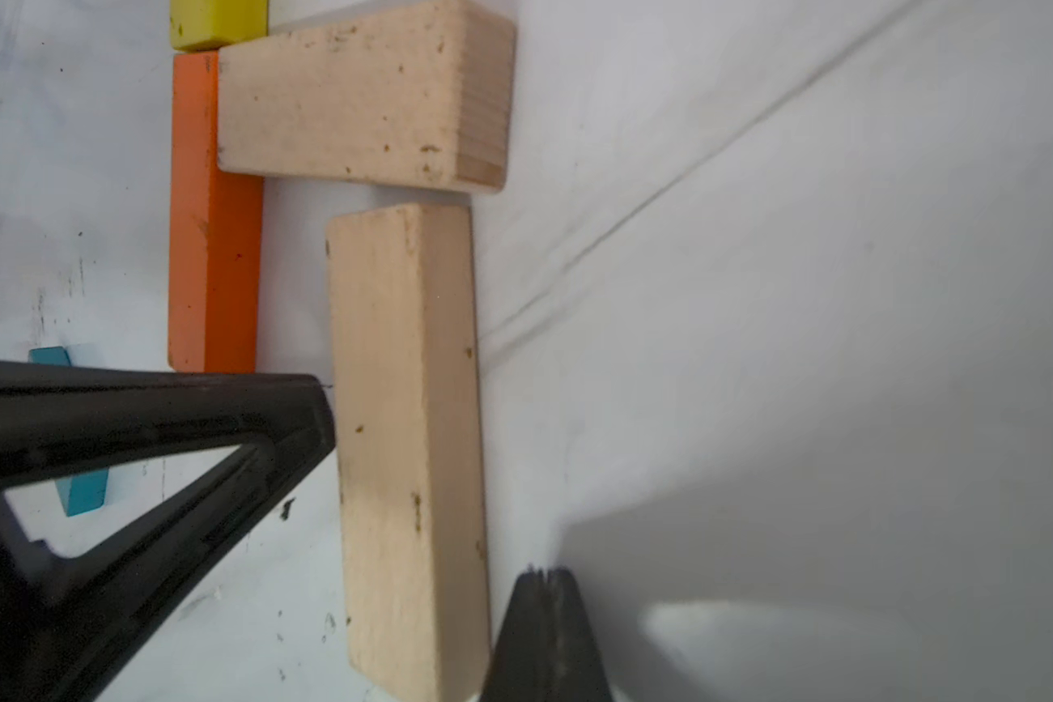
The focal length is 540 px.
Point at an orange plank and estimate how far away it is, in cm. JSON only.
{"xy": [216, 201], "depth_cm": 14.7}
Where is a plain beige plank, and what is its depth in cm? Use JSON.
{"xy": [367, 99], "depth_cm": 10.2}
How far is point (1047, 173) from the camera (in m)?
0.06
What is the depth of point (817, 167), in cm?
6.8
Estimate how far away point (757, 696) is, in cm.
7.8
